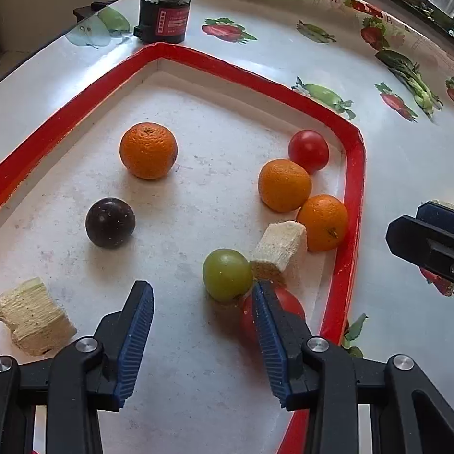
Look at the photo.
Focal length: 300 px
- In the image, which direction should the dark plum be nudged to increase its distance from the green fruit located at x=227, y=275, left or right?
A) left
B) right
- A) left
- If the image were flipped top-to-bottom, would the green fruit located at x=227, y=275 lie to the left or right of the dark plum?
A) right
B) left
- A) right
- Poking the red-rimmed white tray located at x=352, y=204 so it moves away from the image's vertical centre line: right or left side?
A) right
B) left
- B) left
